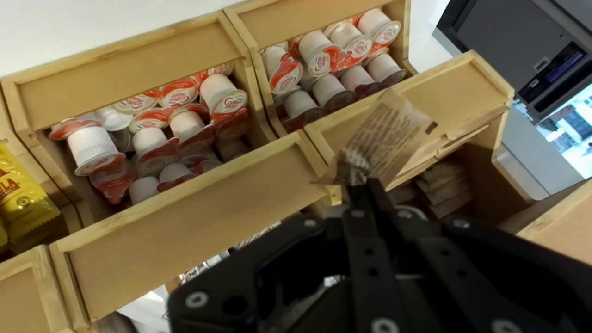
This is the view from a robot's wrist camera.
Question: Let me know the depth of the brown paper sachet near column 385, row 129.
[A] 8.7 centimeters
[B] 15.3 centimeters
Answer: [B]

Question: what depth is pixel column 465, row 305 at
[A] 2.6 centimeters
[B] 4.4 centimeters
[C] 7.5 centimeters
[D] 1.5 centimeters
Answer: [C]

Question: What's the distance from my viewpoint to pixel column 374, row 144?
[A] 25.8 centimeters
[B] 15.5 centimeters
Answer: [B]

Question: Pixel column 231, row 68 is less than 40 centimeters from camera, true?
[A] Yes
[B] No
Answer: [A]

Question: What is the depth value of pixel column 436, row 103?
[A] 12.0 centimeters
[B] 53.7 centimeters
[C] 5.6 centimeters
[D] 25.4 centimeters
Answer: [D]

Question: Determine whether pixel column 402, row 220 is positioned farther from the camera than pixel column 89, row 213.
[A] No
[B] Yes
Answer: [A]

